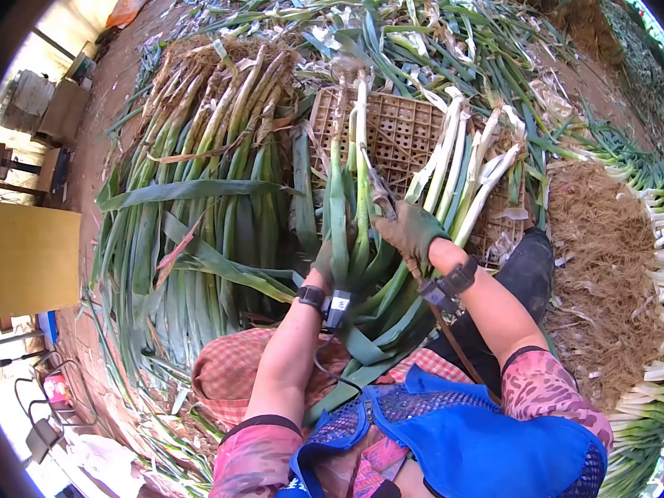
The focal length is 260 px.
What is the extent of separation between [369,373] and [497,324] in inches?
8.96

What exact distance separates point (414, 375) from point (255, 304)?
40.7cm

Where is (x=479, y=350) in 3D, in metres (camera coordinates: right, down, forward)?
(0.255, 0.177, 0.367)

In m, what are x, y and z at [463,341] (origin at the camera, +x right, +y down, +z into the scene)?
(0.225, 0.159, 0.375)

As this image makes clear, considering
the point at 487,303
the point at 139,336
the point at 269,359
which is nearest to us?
the point at 487,303

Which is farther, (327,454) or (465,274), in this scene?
(465,274)

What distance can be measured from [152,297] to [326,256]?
1.387 ft

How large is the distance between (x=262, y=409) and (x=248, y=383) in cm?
7.4

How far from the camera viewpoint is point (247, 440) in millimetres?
205

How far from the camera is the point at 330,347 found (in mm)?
462

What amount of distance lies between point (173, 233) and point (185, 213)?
0.049 m

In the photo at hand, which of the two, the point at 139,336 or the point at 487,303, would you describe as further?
the point at 139,336

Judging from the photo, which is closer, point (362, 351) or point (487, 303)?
point (487, 303)

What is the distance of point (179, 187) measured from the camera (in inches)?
18.03

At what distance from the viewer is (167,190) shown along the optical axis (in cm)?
45.2

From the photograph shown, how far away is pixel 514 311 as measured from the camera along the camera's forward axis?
11.41 inches

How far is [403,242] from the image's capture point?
37.7 centimetres

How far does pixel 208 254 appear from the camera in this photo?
471mm

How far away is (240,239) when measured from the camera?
0.528 metres

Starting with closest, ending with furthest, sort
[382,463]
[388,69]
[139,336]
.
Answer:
[382,463]
[139,336]
[388,69]

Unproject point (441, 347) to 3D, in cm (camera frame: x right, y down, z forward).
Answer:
(20.7, 18.7, 42.8)

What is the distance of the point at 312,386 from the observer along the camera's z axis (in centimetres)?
39.3

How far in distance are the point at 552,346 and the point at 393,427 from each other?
2.789 feet
